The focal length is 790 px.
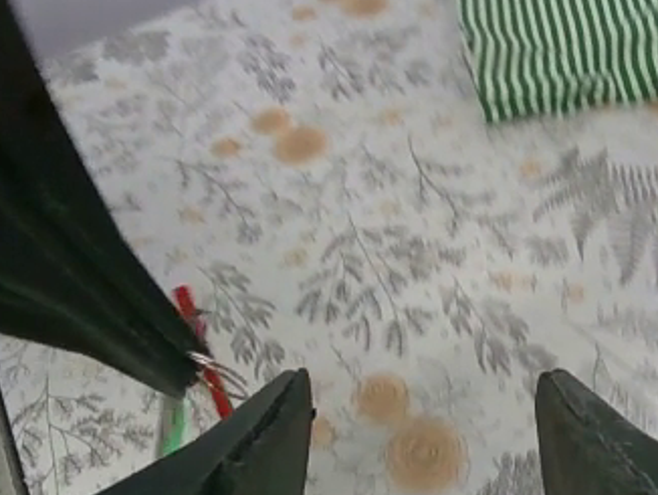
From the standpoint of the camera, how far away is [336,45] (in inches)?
25.46

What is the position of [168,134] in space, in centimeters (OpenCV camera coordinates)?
(-11.7, -8.3, 60.9)

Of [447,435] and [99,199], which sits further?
[447,435]

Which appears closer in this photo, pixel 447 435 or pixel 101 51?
pixel 447 435

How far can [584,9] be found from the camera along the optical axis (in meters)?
0.598

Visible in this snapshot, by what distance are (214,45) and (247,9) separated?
55mm

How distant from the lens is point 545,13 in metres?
0.604

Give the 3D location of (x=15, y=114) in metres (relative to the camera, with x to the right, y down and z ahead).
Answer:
(-0.065, -0.028, 0.175)

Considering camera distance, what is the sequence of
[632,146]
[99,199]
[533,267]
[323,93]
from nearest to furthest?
[99,199] → [533,267] → [632,146] → [323,93]

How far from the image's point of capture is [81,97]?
26.15 inches

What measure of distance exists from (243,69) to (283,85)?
0.148 ft

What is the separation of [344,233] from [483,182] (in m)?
0.096

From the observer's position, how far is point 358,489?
0.379m

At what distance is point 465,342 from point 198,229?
20.0 cm

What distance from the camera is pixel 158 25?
2.364 ft

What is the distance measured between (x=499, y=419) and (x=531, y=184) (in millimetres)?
172

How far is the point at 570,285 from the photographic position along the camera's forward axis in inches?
17.12

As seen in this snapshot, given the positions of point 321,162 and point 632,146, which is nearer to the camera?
point 632,146

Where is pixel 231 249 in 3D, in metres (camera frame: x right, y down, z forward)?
(-0.060, 0.002, 0.512)

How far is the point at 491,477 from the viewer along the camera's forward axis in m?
0.368

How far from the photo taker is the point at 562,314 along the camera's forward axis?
0.423 m

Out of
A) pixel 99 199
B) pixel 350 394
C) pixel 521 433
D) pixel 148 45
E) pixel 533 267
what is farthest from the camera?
pixel 148 45

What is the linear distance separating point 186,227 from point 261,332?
0.361ft
